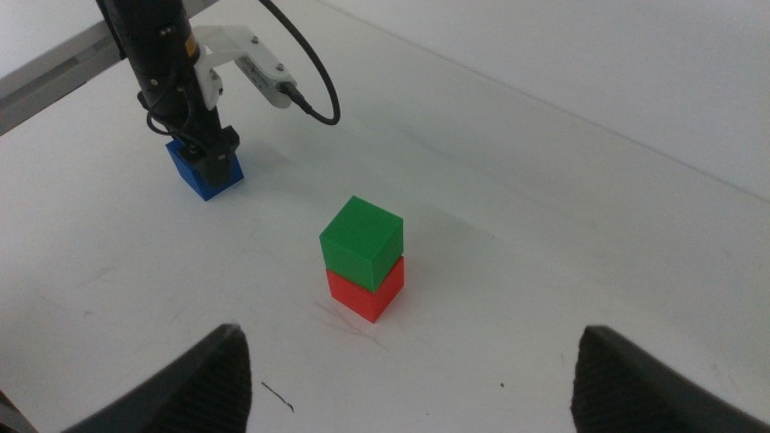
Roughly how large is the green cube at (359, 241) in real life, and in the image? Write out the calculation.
Real size ~ 6.7 cm
Endpoints: (328, 225), (396, 260)
Size in pixels = sqrt((396 - 328)**2 + (260 - 225)**2) = 76 px
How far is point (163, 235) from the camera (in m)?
0.57
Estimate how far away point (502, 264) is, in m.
0.54
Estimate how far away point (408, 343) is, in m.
0.49
